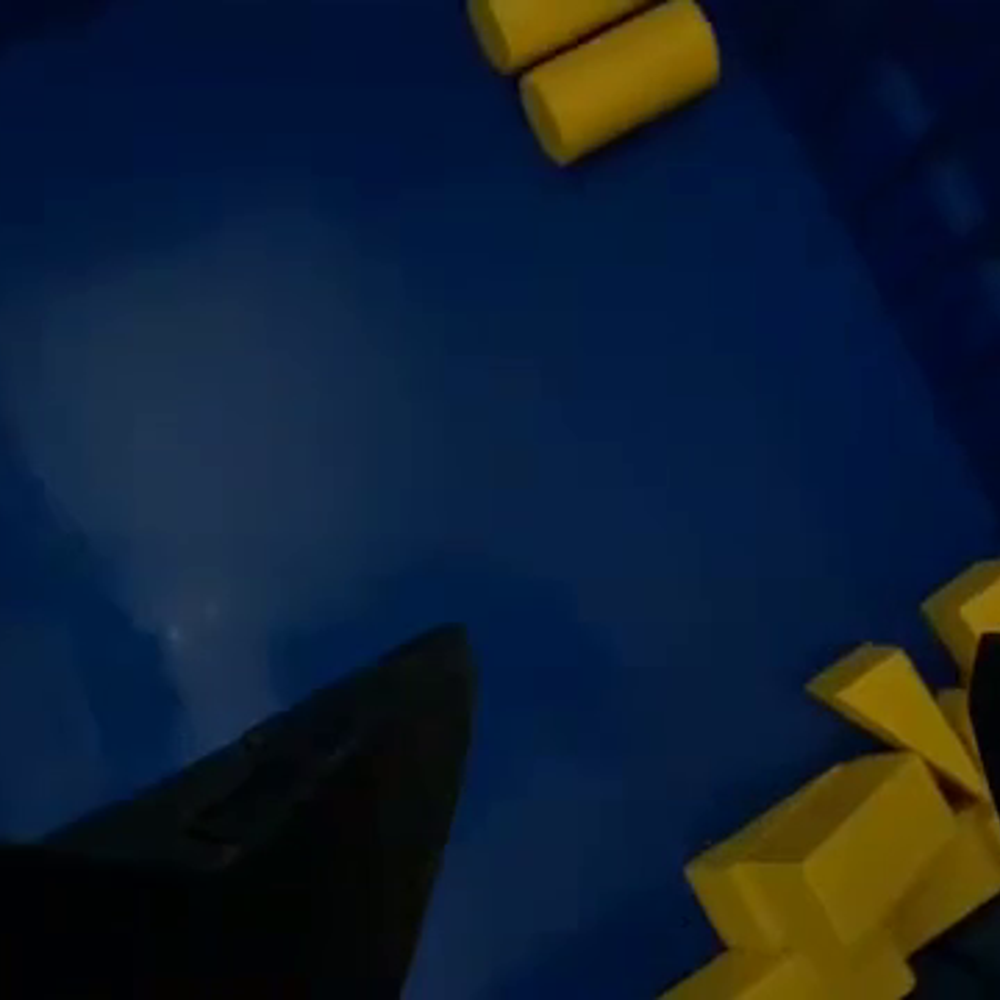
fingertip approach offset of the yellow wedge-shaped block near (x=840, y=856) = 10.8cm
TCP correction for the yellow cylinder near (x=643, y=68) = 0.8cm left, 8.5cm up
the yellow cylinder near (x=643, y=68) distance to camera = 27.8cm
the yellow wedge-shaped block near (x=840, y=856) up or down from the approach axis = down
